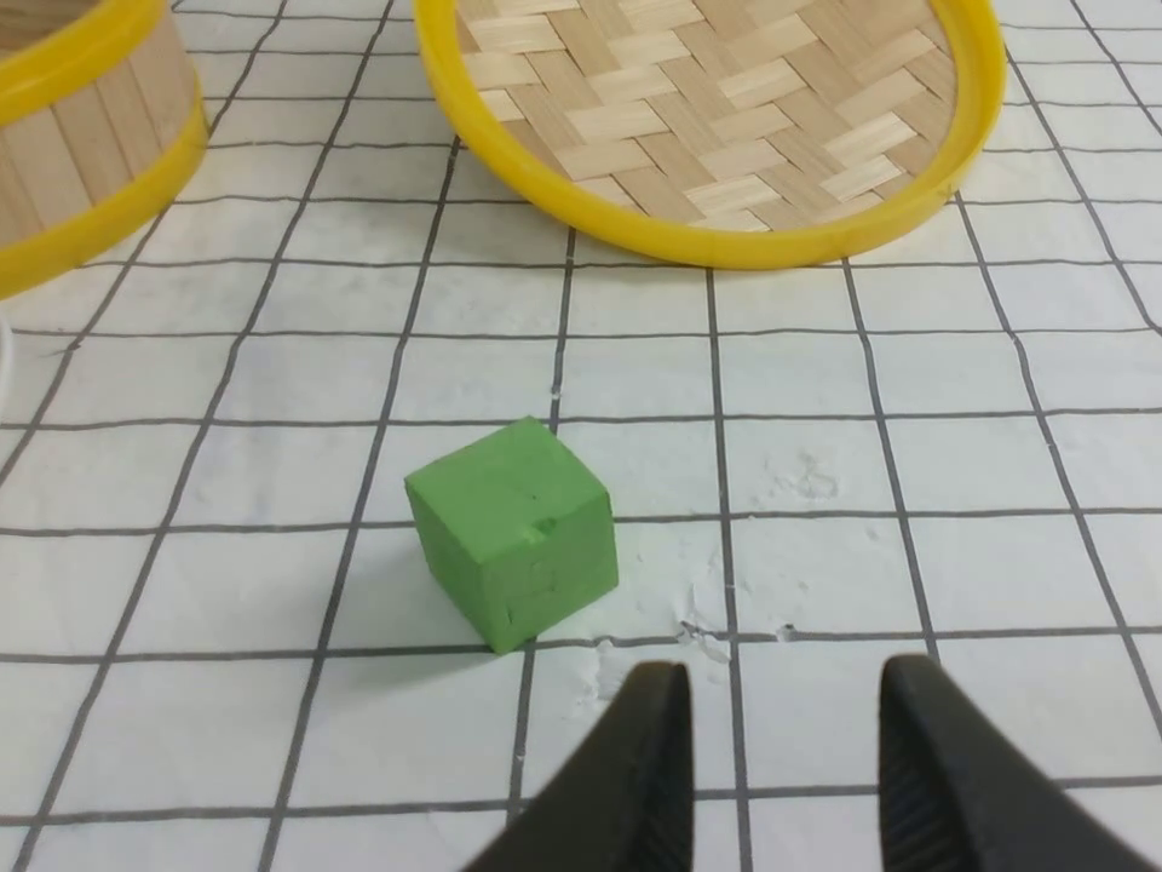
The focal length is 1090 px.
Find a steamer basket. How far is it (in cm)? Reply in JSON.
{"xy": [746, 135], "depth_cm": 42.3}
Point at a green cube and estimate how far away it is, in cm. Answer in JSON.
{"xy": [508, 500], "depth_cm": 24.7}
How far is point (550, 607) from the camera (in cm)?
25.9
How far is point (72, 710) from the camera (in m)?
0.245
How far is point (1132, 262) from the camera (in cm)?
38.8
